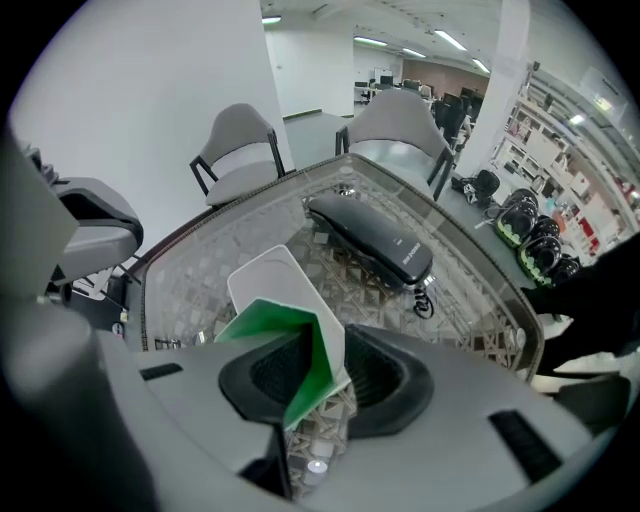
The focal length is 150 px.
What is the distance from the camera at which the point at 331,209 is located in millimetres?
191

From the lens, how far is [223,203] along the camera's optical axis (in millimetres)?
686

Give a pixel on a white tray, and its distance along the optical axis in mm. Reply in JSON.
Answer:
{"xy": [262, 276], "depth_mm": 187}

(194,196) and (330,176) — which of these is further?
(194,196)

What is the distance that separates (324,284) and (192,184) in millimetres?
1410

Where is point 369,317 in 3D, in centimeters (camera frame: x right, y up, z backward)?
(5.9, -8.7, -18.1)

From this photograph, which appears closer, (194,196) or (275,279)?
(275,279)

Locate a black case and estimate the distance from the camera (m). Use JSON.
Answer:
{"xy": [375, 239], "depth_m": 0.154}

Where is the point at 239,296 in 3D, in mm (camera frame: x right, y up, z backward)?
(-109, -59, -174)

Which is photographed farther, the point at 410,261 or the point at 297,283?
the point at 297,283

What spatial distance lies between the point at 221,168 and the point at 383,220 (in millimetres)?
1348

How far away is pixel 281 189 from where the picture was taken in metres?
0.314

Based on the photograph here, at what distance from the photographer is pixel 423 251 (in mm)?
143

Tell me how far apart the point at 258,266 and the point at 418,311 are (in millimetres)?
213

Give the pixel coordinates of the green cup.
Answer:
(270, 324)

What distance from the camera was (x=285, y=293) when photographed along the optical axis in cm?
17.5

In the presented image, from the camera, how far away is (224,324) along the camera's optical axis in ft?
0.616

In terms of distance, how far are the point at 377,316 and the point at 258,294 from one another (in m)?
0.155

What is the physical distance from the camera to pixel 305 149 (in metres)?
1.936

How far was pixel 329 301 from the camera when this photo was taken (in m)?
0.197
